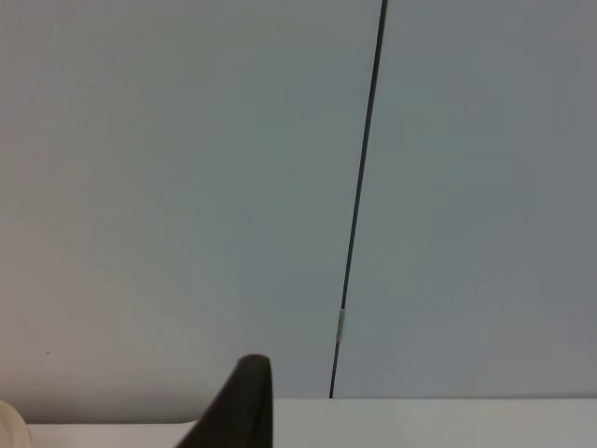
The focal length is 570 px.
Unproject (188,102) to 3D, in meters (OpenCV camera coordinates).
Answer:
(-0.075, -0.096, 0.396)

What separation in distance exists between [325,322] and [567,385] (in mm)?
300

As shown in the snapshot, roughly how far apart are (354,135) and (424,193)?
3.16 inches

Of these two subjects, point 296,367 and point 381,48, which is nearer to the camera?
point 381,48

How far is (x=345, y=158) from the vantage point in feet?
1.403

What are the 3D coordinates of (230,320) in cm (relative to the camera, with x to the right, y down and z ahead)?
(-6.3, 7.7, 54.1)

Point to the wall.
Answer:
(187, 187)

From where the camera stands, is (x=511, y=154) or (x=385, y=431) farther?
(x=385, y=431)

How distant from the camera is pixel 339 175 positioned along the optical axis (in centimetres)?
43.7

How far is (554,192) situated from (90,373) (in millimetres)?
468

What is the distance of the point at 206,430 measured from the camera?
0.084 metres

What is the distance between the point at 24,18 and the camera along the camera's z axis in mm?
359

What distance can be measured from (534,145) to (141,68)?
0.288 metres

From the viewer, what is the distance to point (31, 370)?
1.886ft

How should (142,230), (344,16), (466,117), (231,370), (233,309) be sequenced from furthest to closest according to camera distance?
(231,370) → (233,309) → (142,230) → (466,117) → (344,16)

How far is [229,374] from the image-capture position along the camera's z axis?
59.6 cm

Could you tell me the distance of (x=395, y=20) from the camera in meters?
0.364

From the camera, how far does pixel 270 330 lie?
0.551 m
